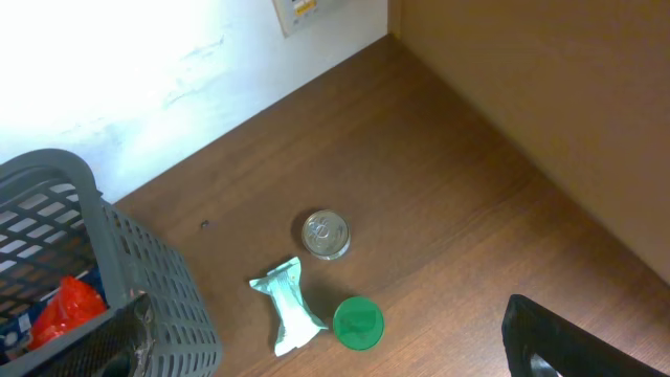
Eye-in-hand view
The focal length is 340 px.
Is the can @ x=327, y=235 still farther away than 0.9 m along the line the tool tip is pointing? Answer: No
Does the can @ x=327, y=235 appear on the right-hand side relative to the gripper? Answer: No
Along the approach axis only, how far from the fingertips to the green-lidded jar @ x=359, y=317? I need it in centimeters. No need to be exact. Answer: 25 cm in the pointing direction.
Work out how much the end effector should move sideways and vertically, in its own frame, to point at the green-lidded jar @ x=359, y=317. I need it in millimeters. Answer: Shift 34 mm right and 262 mm down.
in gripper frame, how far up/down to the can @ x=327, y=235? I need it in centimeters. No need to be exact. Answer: Move 22 cm down.
